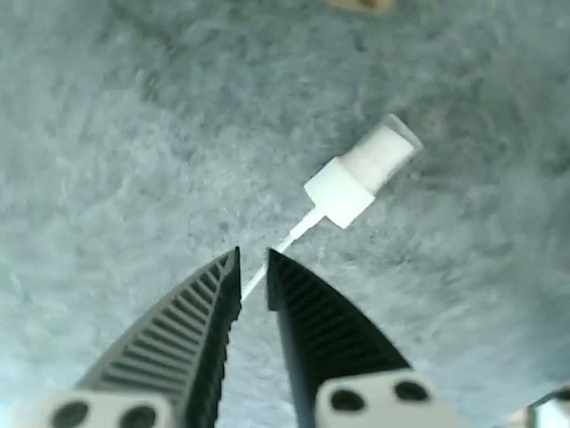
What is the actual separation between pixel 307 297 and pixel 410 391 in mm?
39

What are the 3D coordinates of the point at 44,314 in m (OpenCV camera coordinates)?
(-0.110, 0.044, 0.185)

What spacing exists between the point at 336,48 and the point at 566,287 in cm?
16.4

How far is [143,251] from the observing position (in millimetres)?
172

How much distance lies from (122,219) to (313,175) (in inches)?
3.14

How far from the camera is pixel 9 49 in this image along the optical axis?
13.4cm

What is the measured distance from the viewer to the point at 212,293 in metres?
0.109

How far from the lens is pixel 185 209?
6.48 inches

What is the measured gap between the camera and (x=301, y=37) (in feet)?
0.453

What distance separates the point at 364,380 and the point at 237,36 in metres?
0.114

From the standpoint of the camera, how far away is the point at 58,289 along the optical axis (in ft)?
0.586

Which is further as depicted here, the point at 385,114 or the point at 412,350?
the point at 412,350

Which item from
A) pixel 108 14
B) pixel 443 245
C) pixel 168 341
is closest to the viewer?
pixel 168 341

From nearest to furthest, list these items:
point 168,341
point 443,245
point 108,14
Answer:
point 168,341 → point 108,14 → point 443,245

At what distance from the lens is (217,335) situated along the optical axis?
3.98 inches

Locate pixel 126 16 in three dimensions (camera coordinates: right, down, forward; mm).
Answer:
(-52, -66, 132)

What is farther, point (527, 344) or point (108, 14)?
point (527, 344)

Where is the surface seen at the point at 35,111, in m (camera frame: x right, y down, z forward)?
(-0.089, -0.038, 0.144)

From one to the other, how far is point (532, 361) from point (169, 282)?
0.653ft

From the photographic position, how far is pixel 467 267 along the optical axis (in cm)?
18.8

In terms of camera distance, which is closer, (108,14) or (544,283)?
(108,14)

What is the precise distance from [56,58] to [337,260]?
0.435 ft

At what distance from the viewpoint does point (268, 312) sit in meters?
0.193
